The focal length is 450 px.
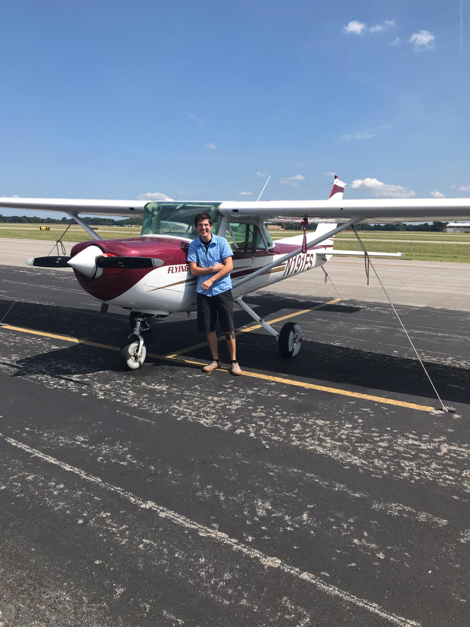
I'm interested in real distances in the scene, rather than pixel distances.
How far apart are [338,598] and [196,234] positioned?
487 cm

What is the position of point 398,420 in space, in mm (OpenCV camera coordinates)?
(1654, 1079, 4535)

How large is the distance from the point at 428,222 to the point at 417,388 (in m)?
2.37

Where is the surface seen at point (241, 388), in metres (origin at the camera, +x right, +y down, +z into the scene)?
(0.08, 0.90, 5.39)

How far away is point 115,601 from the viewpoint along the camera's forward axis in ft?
7.39

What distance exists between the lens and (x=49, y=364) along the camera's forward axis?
618 cm

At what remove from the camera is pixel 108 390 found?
5203 millimetres

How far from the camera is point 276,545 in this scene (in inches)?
105

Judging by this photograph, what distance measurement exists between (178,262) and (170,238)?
0.54 m

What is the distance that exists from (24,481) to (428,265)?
74.4 ft

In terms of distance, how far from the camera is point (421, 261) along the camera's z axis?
24906 mm

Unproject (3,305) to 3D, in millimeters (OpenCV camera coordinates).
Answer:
(-5503, -181, 10648)

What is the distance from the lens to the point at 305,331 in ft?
28.1

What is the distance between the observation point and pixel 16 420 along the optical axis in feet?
14.3

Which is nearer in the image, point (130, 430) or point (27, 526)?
point (27, 526)

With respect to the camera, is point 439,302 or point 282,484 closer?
point 282,484

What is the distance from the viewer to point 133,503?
3057 millimetres

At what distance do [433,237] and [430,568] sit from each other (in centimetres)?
7877

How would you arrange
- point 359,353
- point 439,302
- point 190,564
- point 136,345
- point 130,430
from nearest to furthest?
point 190,564 < point 130,430 < point 136,345 < point 359,353 < point 439,302

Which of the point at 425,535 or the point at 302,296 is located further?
the point at 302,296

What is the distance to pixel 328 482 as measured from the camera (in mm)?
3359

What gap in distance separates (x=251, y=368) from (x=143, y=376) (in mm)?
1490

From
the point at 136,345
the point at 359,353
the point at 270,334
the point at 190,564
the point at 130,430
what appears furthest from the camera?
the point at 270,334
